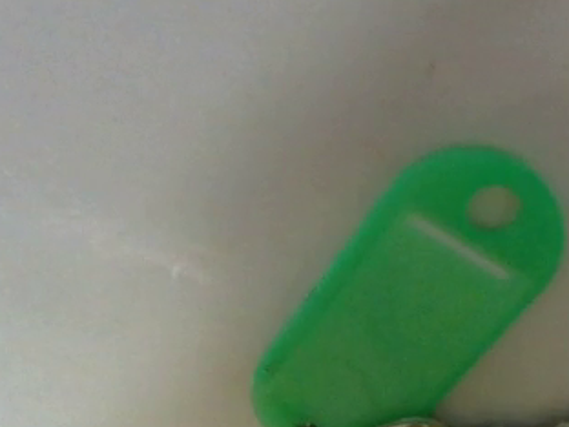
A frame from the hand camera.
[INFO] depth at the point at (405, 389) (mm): 89
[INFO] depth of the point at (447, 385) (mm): 88
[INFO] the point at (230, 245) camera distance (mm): 88
